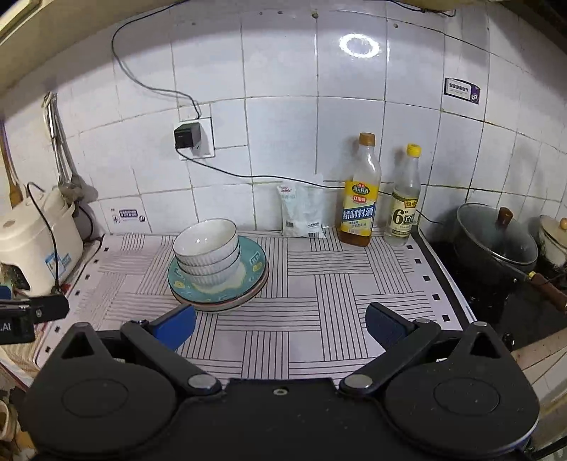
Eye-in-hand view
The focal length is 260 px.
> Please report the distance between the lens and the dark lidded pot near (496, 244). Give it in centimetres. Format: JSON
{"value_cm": 43.9}
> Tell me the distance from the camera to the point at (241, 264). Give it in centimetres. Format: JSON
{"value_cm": 54.7}
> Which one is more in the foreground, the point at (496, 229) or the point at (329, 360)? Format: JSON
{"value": "point at (329, 360)"}
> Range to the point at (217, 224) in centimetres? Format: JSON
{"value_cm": 49.8}
